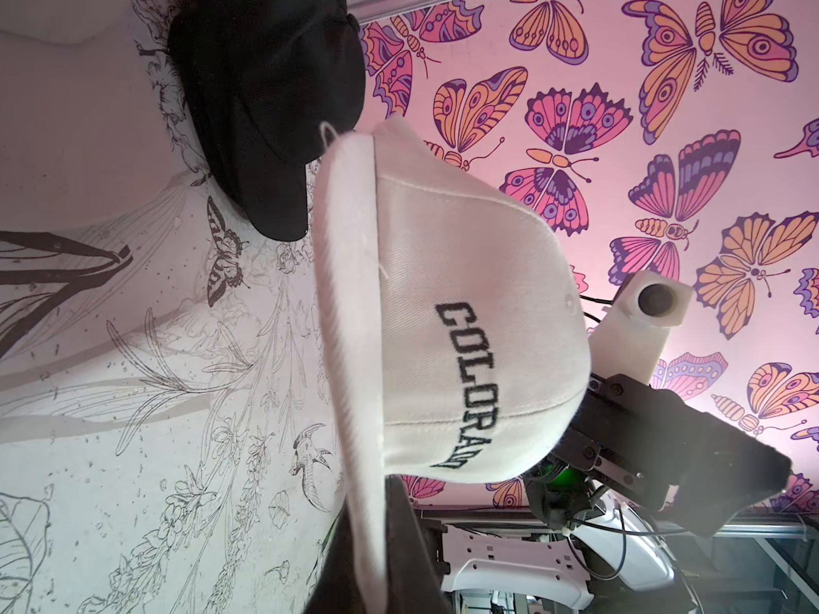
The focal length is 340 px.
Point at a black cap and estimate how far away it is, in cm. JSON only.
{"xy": [270, 58], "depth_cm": 26.1}
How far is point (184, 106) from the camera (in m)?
0.279
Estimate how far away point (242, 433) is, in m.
0.312
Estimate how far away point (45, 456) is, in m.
0.163
